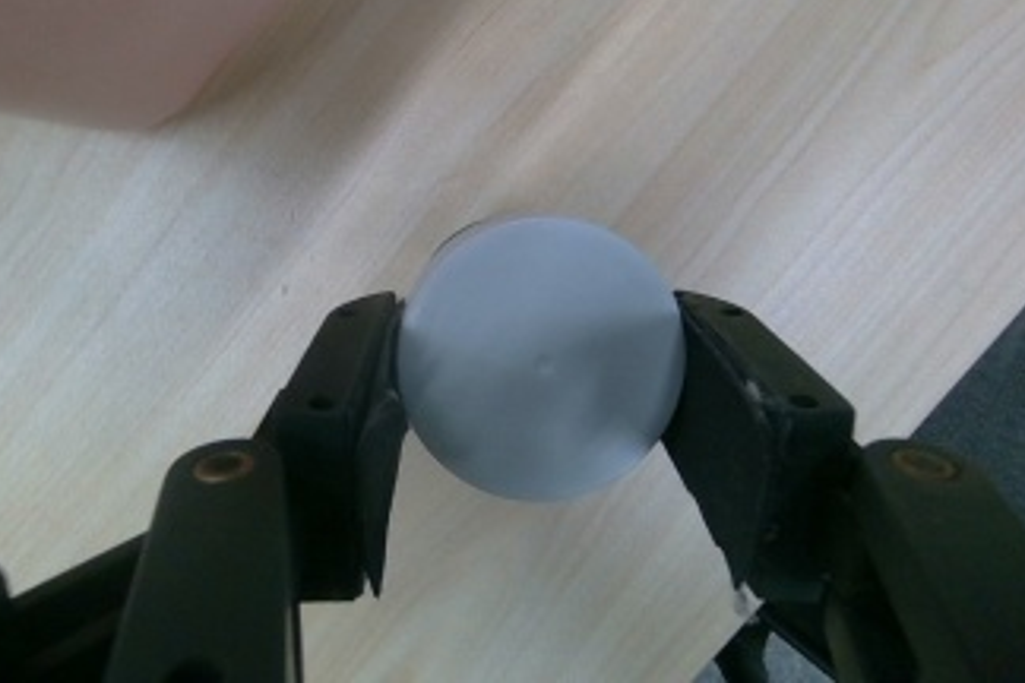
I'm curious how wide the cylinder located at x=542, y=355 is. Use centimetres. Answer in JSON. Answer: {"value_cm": 3.9}
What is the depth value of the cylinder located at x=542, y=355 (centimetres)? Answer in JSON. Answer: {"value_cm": 9.4}
